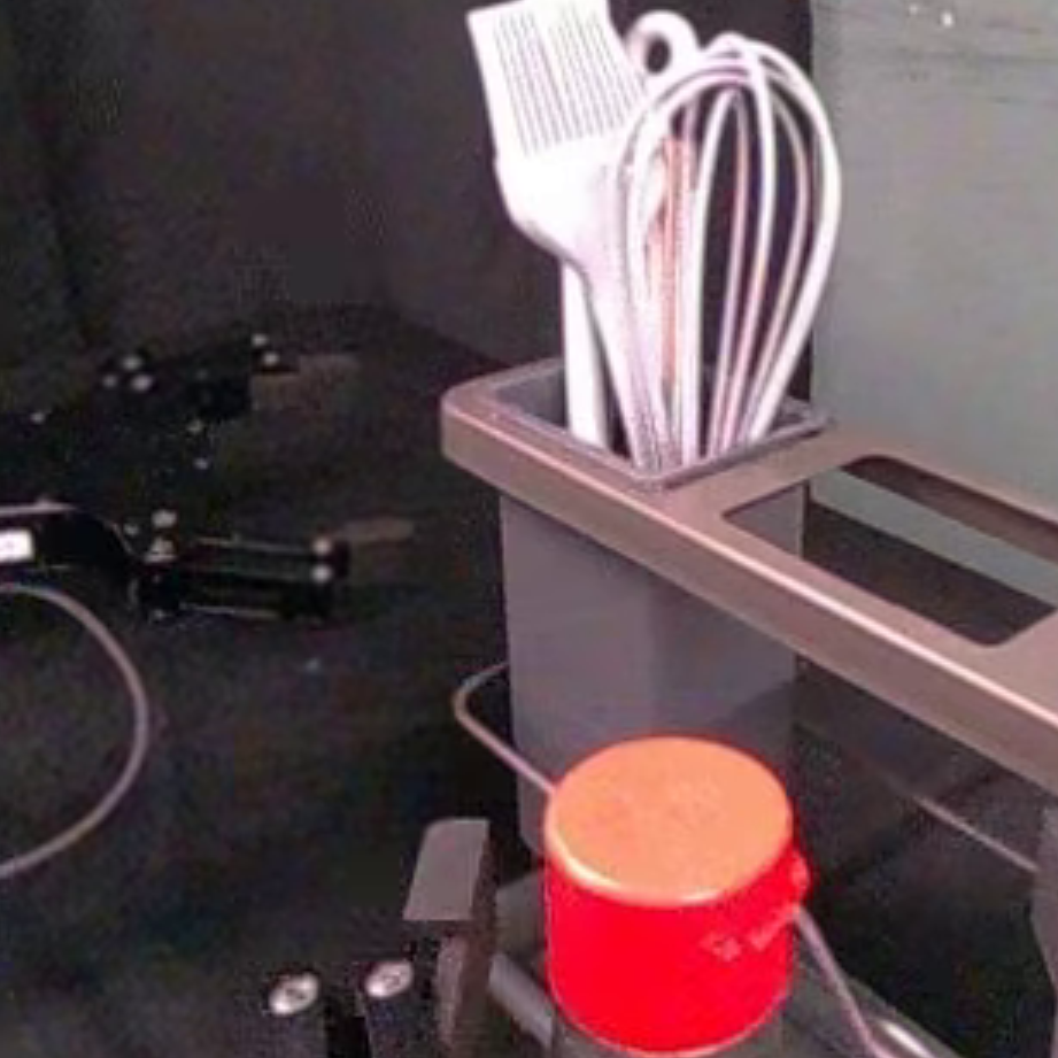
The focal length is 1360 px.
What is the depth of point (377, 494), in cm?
63.8
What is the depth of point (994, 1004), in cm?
34.8
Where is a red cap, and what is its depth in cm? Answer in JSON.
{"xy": [670, 835], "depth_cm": 15.2}
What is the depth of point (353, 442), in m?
0.69
